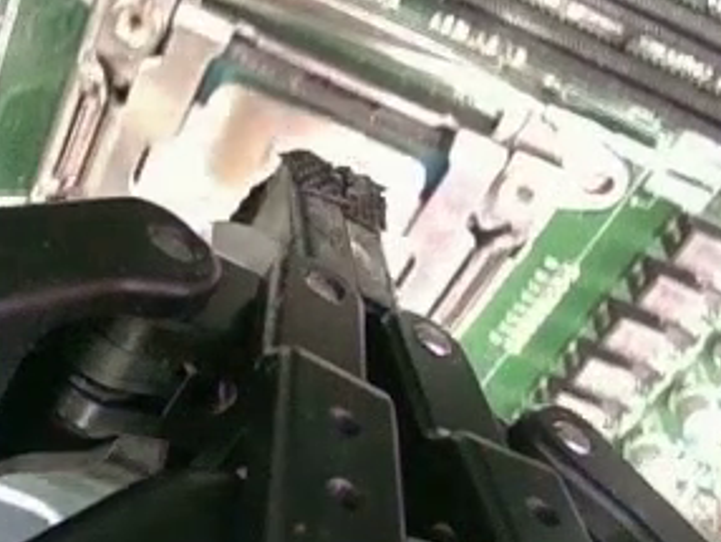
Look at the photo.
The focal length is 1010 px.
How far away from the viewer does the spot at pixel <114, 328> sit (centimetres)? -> 10 centimetres.
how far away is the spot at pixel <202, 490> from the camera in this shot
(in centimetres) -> 8 centimetres.
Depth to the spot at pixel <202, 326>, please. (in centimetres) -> 11 centimetres.
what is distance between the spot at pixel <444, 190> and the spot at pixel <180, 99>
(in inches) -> 2 inches.
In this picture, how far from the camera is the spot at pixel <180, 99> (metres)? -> 0.16 metres.
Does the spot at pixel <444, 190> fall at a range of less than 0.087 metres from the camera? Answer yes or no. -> No.
